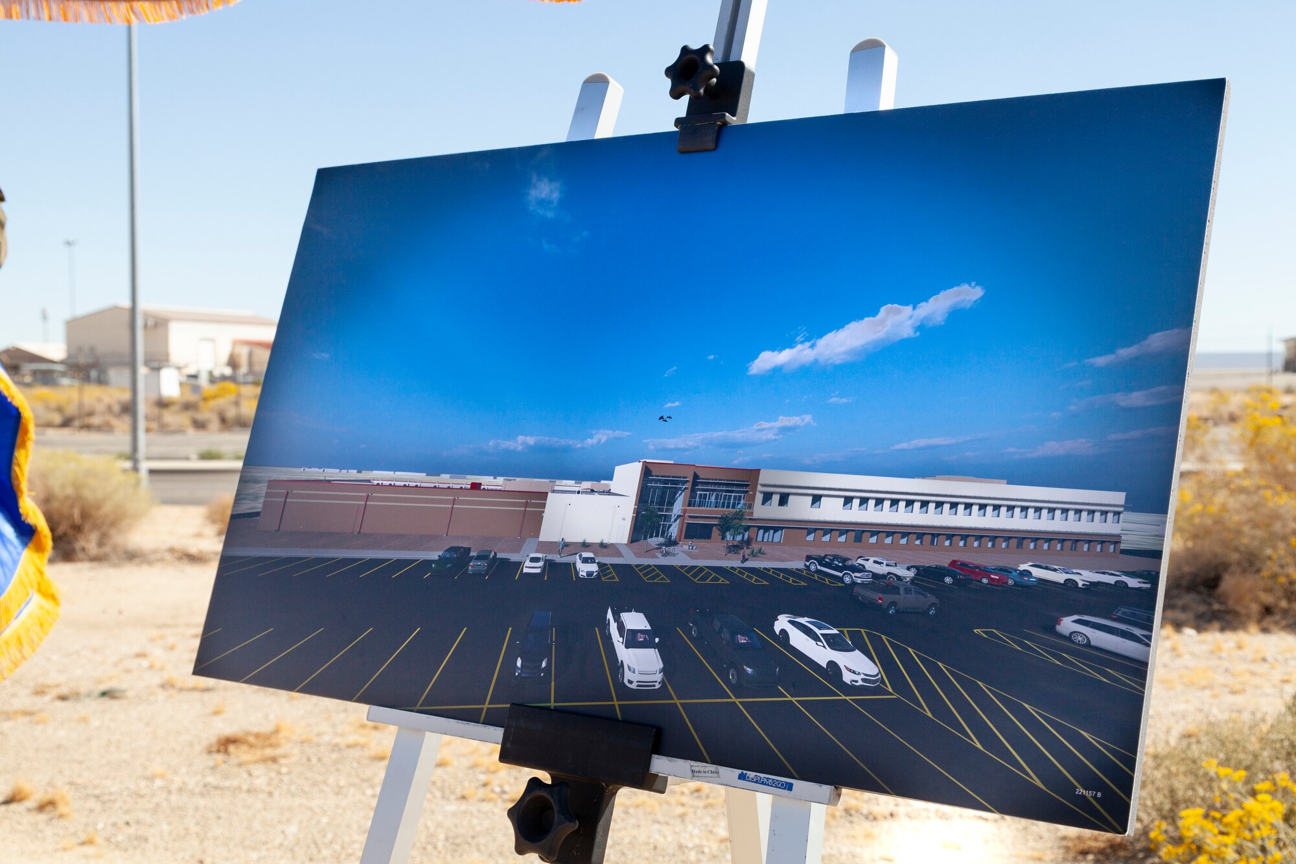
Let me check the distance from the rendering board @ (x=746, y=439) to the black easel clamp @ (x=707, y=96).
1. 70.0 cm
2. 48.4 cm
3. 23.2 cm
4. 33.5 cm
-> 4. 33.5 cm
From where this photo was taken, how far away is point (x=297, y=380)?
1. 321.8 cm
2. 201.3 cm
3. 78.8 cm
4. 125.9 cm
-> 4. 125.9 cm
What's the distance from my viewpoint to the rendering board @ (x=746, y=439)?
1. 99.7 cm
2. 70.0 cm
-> 1. 99.7 cm
